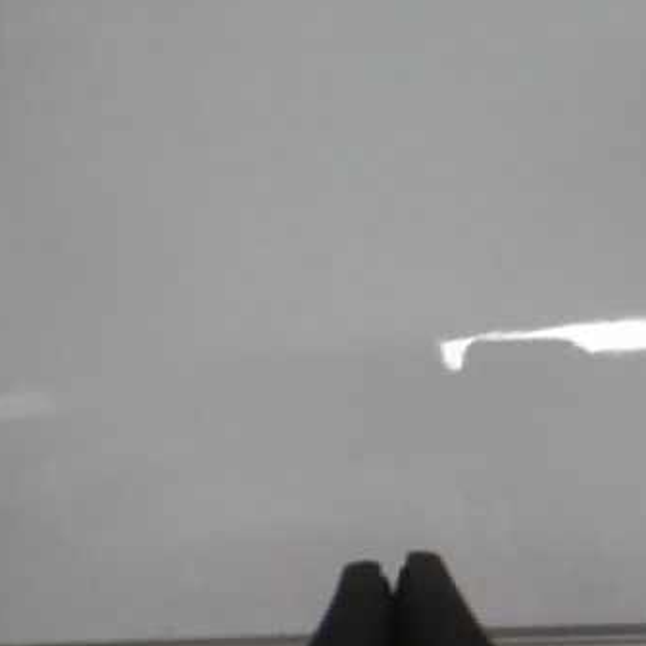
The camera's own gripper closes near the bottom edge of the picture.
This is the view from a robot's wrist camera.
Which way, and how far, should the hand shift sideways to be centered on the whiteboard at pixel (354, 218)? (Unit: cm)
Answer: 1.3 centimetres to the left to line up with the whiteboard at pixel (354, 218).
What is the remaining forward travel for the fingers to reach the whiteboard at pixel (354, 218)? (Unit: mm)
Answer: Estimated 200 millimetres.
